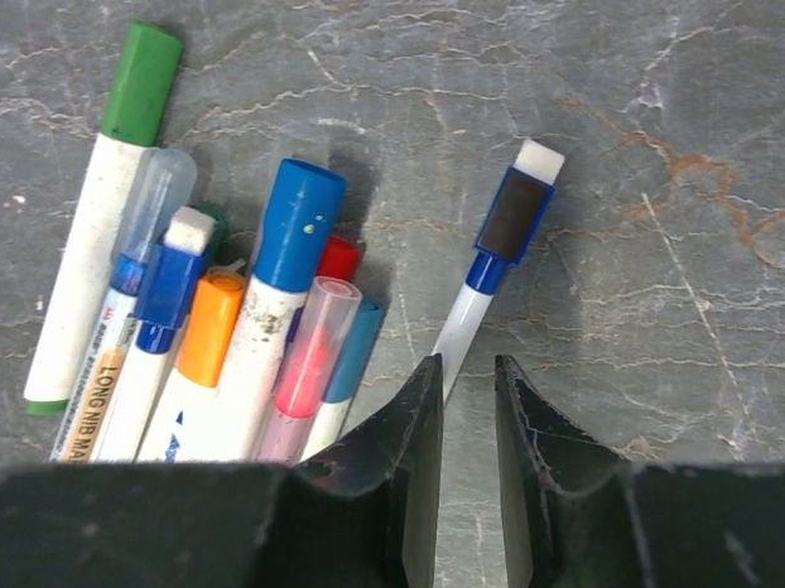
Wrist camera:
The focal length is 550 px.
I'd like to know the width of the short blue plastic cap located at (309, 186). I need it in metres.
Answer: 0.016m.
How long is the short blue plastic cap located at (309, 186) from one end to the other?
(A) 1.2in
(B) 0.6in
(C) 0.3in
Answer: (A)
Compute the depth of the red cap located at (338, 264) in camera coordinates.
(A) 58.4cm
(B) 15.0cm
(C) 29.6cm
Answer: (B)
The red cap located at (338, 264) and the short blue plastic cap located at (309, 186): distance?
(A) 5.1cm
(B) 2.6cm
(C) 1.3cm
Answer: (B)
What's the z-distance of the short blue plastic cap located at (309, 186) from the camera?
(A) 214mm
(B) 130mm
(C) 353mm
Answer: (B)
